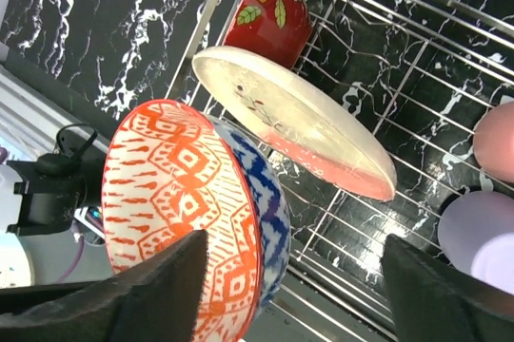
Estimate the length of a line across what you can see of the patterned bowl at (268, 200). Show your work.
True size ≈ 6.7 cm
Edge pixels: (241, 131), (279, 286)
Size in pixels = √((279 − 241)² + (286 − 131)²) = 160 px
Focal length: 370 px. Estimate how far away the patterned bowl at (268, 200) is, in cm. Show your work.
Distance = focal length × true size ÷ size in pixels = 370 × 6.7 ÷ 160 = 15.5 cm
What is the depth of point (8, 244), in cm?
59.5
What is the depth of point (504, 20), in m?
0.374
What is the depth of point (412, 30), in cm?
40.0
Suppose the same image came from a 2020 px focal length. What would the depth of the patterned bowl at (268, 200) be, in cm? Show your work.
Distance = focal length × true size ÷ size in pixels = 2020 × 6.7 ÷ 160 = 84.6 cm
